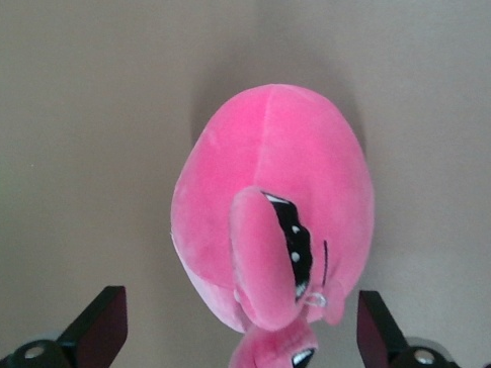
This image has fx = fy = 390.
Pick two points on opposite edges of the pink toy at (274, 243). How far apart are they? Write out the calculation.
True size ≈ 11.8 cm
Edge pixels: (188, 275), (373, 208)
Apparent size = sqrt((373 - 188)^2 + (275 - 208)^2) = 197 px
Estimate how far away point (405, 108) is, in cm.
31.1
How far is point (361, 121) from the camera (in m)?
0.321
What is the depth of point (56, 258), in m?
0.435
